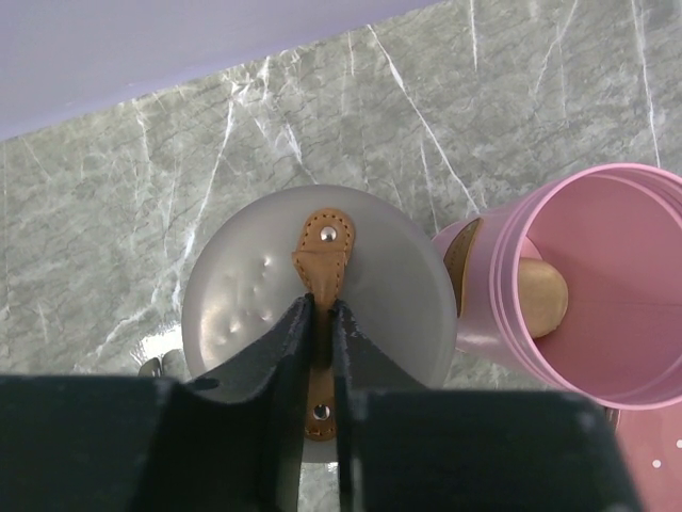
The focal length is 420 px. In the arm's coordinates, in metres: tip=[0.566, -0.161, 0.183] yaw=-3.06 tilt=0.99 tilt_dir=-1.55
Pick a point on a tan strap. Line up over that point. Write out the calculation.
Tan strap: at (327, 237)
Where the gripper would land: (323, 308)
Error right in the image ≈ 0.001 m
Error up in the image ≈ 0.026 m
Image right, in the arm's axes = (cos(yaw), sin(yaw)) = (cos(-3.06), sin(-3.06)) = (-0.997, -0.082)
Image up, in the arm's axes = (-sin(yaw), cos(yaw)) = (0.082, -0.997)
Move = error right · image right + error up · image up = 0.001 · (-0.997, -0.082) + 0.026 · (0.082, -0.997) = (0.001, -0.026) m
New position = tip + move = (0.566, -0.161) + (0.001, -0.026) = (0.567, -0.187) m
Length of the move = √(0.001² + (-0.026)²) = 0.026 m
Lined up before the move (within 0.02 m)? 0.026 ≥ 0.02, so no
